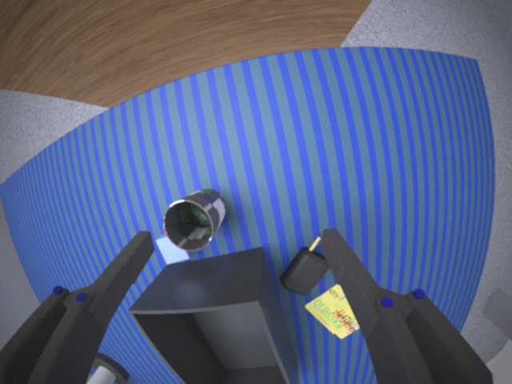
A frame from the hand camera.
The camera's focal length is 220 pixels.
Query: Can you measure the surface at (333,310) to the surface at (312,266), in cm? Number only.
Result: 8.2
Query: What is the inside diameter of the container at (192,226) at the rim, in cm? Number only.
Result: 3.6
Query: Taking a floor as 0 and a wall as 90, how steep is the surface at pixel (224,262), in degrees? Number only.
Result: 90
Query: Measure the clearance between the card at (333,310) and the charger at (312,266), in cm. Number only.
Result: 2.1
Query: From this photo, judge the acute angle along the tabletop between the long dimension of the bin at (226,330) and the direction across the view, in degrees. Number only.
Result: 75
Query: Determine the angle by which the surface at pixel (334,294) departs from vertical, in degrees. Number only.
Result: 90
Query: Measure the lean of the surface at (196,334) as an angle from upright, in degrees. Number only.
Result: 0
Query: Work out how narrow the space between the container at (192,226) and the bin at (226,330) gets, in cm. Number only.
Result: 3.1
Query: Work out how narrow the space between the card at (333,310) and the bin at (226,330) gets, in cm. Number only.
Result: 2.6
